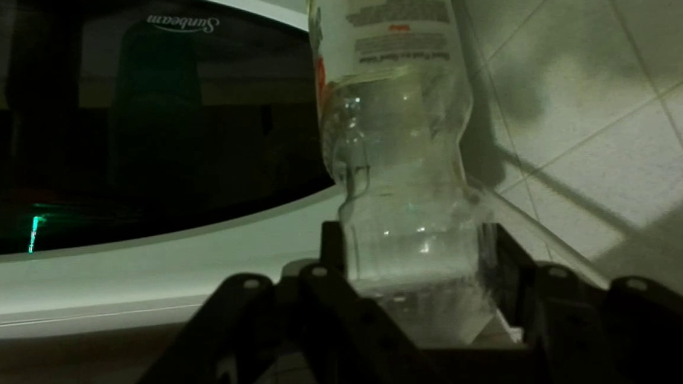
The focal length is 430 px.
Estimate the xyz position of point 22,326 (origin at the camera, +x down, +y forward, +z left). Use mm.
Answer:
(71, 222, 167)

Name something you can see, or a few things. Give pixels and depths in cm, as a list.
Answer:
- bottle (391, 121): 15.0 cm

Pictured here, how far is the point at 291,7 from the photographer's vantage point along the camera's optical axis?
0.318 metres

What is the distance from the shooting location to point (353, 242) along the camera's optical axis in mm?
146

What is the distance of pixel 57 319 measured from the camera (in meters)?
0.223

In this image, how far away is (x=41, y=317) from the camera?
216 mm

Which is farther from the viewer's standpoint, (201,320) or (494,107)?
(494,107)

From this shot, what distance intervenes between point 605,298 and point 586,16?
0.235 meters

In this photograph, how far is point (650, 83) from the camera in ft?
0.824

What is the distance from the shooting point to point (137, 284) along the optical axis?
0.711 ft

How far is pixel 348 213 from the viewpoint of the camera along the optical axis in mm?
151

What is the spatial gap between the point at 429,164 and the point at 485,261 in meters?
0.037

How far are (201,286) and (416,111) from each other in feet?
0.485

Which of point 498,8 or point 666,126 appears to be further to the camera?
point 498,8

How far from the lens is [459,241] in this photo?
0.471 feet

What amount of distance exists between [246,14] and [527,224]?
25.0cm

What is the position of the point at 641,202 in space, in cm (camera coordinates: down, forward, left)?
(0.7, 26.1, -17.7)

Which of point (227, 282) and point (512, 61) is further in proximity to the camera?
point (512, 61)
